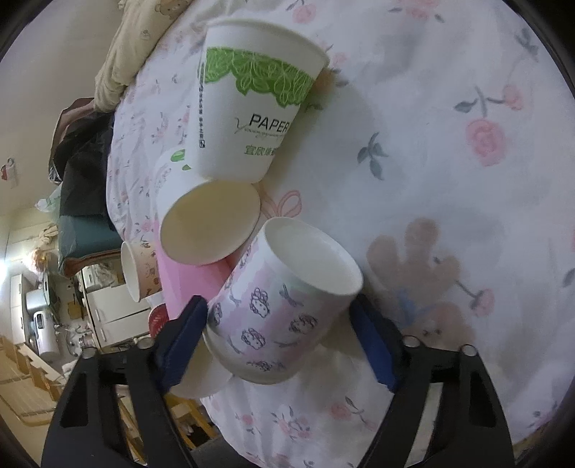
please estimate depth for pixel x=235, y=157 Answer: Around 0.102 m.
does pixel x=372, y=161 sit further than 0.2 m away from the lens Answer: nope
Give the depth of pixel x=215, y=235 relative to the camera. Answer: It's 0.142 m away.
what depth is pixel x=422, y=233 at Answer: 0.085 m, roughly.
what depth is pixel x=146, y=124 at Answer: About 0.289 m from the camera.
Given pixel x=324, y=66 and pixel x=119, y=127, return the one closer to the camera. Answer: Looks like pixel x=324, y=66.
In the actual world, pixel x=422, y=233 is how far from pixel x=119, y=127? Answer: My estimate is 0.669 m.
